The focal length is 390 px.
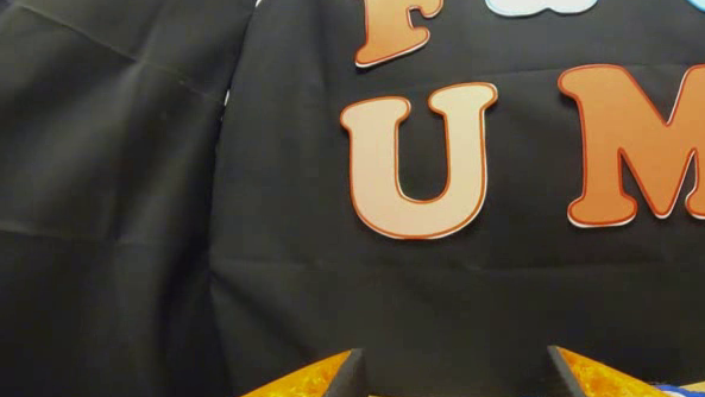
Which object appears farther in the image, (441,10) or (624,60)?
(441,10)

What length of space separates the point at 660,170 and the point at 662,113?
11.8 centimetres

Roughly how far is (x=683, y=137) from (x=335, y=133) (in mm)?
669

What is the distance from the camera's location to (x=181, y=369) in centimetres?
63.5

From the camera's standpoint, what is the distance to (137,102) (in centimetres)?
65.5

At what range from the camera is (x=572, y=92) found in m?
0.554

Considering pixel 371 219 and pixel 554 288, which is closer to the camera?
pixel 554 288

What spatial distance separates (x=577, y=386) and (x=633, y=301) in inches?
22.38

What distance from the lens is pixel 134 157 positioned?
0.642 m

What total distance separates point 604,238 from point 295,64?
2.538 feet

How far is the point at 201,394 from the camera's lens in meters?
0.656

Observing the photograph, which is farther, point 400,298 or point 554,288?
point 400,298

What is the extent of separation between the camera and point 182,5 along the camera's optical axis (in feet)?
2.471

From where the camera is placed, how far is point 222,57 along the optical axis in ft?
2.879

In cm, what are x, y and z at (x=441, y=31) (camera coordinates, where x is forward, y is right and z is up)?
(70.2, 16.6, 39.3)

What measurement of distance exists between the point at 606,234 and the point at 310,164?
59.2 cm

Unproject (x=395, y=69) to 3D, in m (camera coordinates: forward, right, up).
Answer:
(0.742, 0.077, 0.302)

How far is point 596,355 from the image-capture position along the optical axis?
51.3 centimetres

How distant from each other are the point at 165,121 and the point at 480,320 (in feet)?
2.464

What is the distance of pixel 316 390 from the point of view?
0.117 m

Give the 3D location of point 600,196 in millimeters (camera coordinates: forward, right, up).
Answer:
(525, 402, 2)
